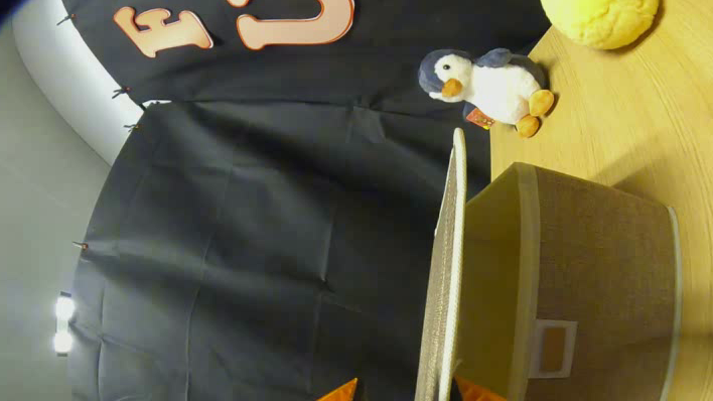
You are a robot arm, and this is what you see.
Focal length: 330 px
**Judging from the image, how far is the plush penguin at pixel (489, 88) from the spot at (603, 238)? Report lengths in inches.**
15.1

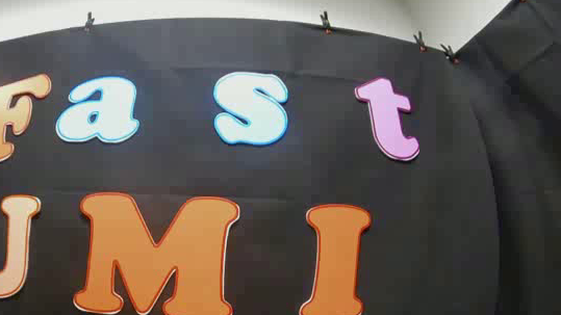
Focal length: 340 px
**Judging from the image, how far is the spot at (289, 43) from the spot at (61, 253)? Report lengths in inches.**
37.2

